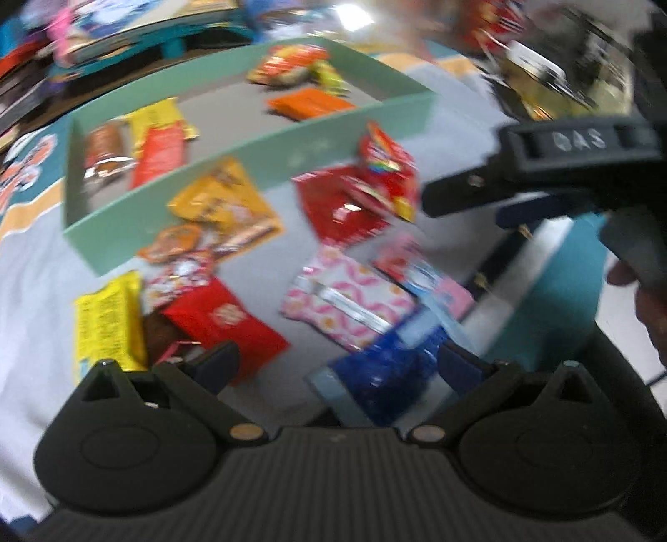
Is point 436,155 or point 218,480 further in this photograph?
point 436,155

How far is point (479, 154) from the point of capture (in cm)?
33.5

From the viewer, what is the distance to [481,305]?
0.213 m

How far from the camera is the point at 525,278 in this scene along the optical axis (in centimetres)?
23.3

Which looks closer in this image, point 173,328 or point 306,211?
point 173,328

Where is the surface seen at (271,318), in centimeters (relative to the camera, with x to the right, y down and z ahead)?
(-4.3, 3.4, 19.9)

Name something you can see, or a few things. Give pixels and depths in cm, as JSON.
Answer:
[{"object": "orange packet", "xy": [310, 102], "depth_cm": 31.1}, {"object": "mint green box", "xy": [267, 141], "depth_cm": 22.1}, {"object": "blue packet", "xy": [384, 375], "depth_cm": 17.5}, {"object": "yellow-and-red bar", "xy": [160, 141], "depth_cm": 25.0}, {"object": "red rainbow bag", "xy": [384, 166], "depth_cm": 23.9}, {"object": "pink patterned packet", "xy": [345, 300], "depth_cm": 20.0}]

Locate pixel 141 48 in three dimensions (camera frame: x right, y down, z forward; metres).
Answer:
(-0.346, -0.388, 0.364)

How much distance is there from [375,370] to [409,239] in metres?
0.111

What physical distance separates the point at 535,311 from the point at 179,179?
0.962 feet

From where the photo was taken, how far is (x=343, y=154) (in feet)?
0.947

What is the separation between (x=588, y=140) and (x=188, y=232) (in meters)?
0.243

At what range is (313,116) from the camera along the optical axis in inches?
11.62

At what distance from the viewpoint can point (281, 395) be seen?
6.66 inches

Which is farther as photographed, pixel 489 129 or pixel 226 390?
pixel 489 129

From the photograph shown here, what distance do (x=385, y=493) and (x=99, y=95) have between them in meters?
0.649

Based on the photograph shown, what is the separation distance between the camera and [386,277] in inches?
8.81

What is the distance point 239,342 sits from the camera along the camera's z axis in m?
0.170
